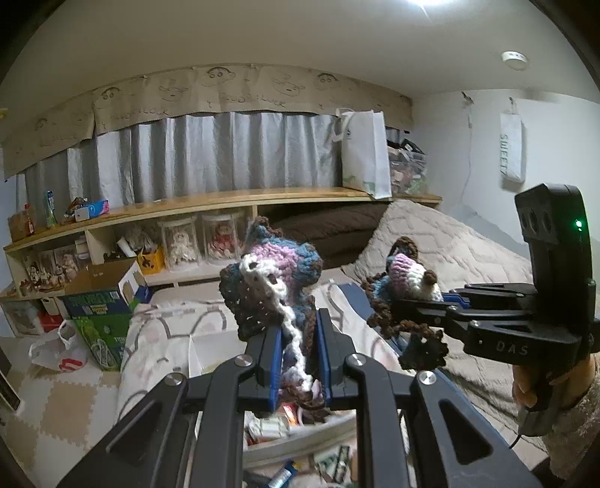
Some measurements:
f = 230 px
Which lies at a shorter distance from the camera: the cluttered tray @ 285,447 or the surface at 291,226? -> the cluttered tray @ 285,447
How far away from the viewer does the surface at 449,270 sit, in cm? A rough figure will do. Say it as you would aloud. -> fifty-four centimetres
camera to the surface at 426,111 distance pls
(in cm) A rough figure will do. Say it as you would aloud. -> one hundred three centimetres
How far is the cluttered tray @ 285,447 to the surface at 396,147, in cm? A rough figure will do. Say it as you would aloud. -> one hundred eleven centimetres
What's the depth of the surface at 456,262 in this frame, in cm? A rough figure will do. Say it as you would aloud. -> fifty-three centimetres
